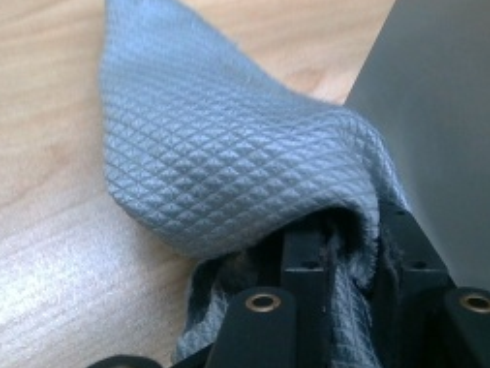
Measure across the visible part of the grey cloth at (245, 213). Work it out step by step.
Actual size ~ 6.1 cm
Opposite edges: (146, 224), (401, 197)
Size in pixels = sqrt((401 - 146)**2 + (224 - 197)**2) = 256 px
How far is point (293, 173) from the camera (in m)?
0.09
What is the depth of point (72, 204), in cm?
11.6
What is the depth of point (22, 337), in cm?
10.0
